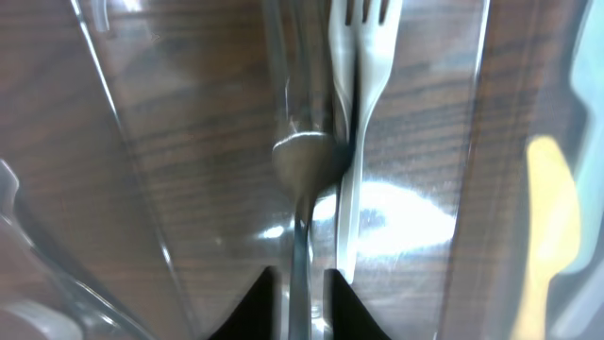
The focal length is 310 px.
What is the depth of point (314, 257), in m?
0.176
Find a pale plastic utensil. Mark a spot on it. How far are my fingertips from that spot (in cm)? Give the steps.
Where the fingertips would meet: pixel (300, 279), depth: about 9.5 cm
Pale plastic utensil: pixel (554, 229), depth: about 15.7 cm
Forward = object depth - fingertip depth = 15.7 - 9.5 = 6.2 cm
Right of the fingertips: about 13.1 cm
Down from the fingertips: about -0.3 cm
Straight-line distance = sqrt(forward^2 + right^2 + down^2) = sqrt(6.2^2 + 13.1^2 + (-0.3)^2) = 14.5 cm
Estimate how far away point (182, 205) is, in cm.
16.1
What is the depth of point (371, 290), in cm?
18.7
